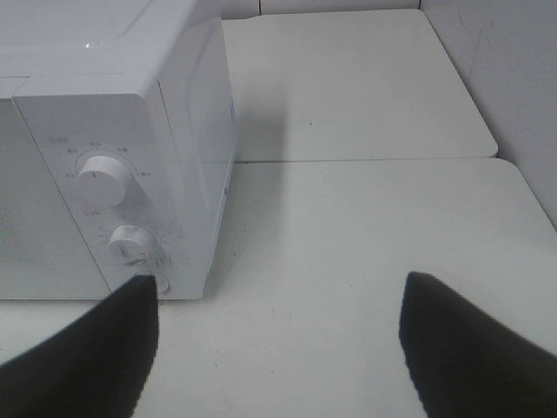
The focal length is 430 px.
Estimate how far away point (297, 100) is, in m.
0.771
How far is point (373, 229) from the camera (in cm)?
53.3
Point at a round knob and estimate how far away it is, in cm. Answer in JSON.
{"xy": [103, 180], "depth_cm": 32.4}
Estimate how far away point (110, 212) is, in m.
0.370
